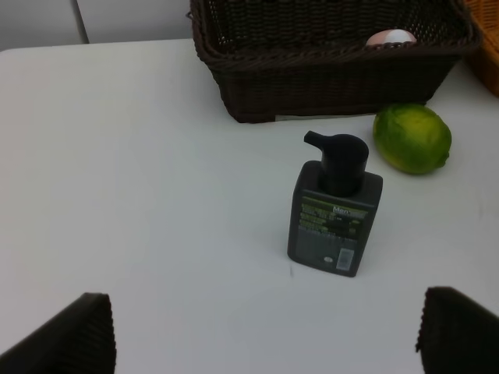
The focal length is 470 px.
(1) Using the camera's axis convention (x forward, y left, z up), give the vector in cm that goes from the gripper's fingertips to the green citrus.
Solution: (33.7, -15.0, 7.9)
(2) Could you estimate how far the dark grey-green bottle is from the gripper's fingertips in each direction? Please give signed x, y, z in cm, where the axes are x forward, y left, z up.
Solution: (22.9, -5.8, 1.5)
